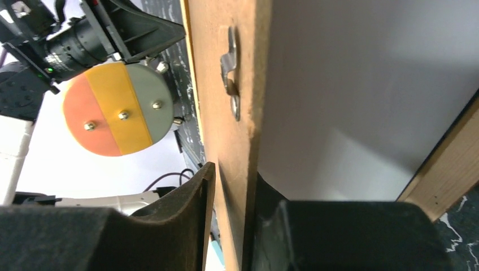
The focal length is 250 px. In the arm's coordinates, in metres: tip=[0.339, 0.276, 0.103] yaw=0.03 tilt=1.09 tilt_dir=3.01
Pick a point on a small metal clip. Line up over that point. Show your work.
Small metal clip: pixel (226, 61)
Spot straight below the gripper: (328, 126)
Offset right in the image ≈ 0.017 m, ignoring height (the point only appears left of the landing spot because of the viewpoint)
Offset up in the image ≈ 0.077 m
Image right, in the arm's axes = (cos(yaw), sin(yaw)) = (cos(0.03), sin(0.03)) = (1.000, 0.030)
Image up, in the arm's axes = (-sin(yaw), cos(yaw)) = (-0.030, 1.000)
Move = offset right × image right + offset up × image up = 0.017 × (1.000, 0.030) + 0.077 × (-0.030, 1.000) = (0.015, 0.078) m
New position = tip + move = (0.339, 0.276) + (0.015, 0.078) = (0.354, 0.354) m
Length of the move = √(0.015² + 0.078²) = 0.079 m
Already lined up (within 0.02 m)? 0.079 ≥ 0.02, so no
